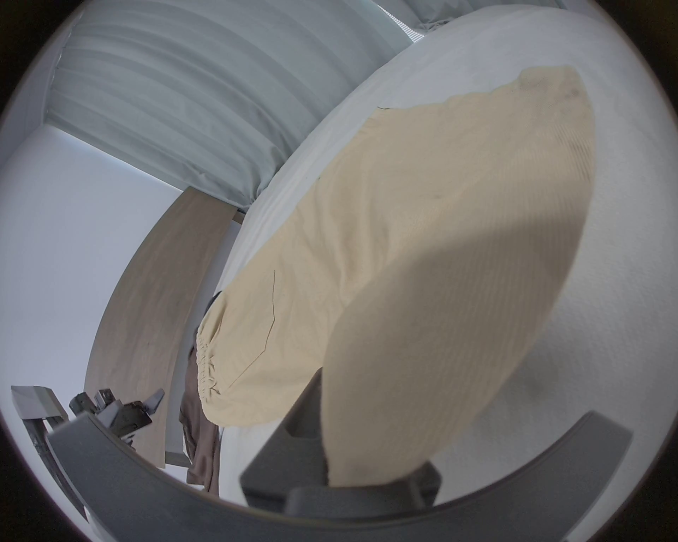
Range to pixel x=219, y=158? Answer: 886 mm
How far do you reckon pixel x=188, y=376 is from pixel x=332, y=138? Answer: 664 mm
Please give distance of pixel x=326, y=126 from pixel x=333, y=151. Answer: 346 mm
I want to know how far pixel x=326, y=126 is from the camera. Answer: 530 mm
